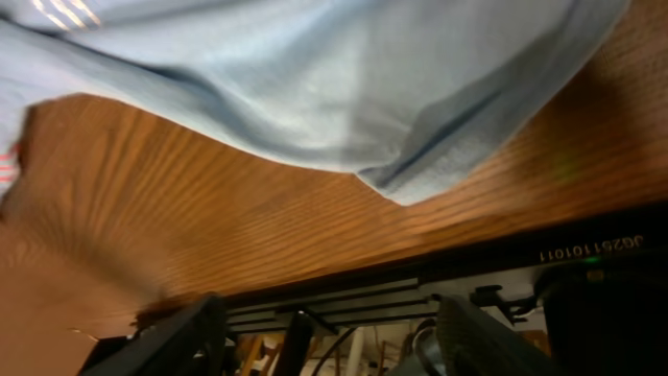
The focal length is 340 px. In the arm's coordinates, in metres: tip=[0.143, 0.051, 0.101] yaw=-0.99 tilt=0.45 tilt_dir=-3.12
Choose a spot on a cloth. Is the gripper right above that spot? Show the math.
Cloth: at (379, 89)
Where the gripper would land: (386, 101)
Error right in the picture ≈ -0.004 m
Error up in the picture ≈ 0.006 m
Picture right, in the arm's axes = (cos(yaw), sin(yaw)) = (cos(-0.99), sin(-0.99)) = (0.549, -0.836)
Picture up, in the arm's axes = (-sin(yaw), cos(yaw)) = (0.836, 0.549)
Move = error right × picture right + error up × picture up = -0.004 × (0.549, -0.836) + 0.006 × (0.836, 0.549) = (0.003, 0.007) m
Target = tip + move = (0.143, 0.051) + (0.003, 0.007) = (0.146, 0.058) m
Length of the move = √(0.003² + 0.007²) = 0.008 m
Lined up (within 0.02 m)? 0.008 < 0.02, so yes
